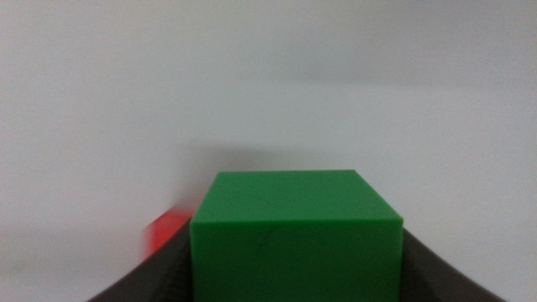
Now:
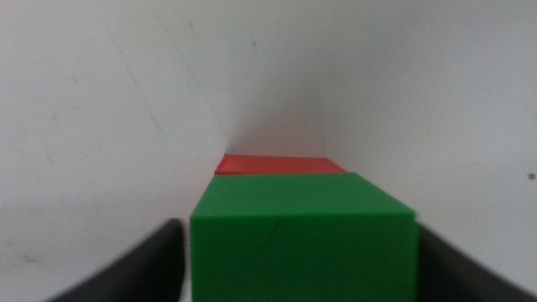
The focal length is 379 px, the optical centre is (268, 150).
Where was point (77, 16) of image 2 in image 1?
[77, 101]
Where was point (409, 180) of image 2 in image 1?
hidden
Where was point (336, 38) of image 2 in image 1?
[257, 136]
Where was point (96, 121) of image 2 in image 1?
[78, 174]
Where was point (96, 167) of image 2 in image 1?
[72, 208]
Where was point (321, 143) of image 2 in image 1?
hidden
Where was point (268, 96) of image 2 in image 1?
[204, 171]
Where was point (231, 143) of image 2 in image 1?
[173, 202]
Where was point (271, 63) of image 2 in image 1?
[210, 148]
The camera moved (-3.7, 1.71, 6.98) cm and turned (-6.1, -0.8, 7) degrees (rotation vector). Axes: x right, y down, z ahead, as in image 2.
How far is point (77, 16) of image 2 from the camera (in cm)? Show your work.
Same point in image 1: (77, 101)
Lens distortion: small
Corrected for the turn = (77, 101) rotated by (6.1, 0.8, -7) degrees = (73, 84)
Disparity in y = 84 - 16 = 68 px
Pixels from centre = 84 - 150 = -66 px
Depth = (focal length · move down - pixels from centre · move ahead) / disparity = (379 · 1.71 - (-66) · 6.98) / 68 = (648.09 - (-460.68)) / 68 = 1108.77 / 68 = 16.3 cm
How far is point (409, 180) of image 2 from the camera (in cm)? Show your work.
Same point in image 1: hidden, so can't triangulate
Depth by eye ≈ 18.4 cm
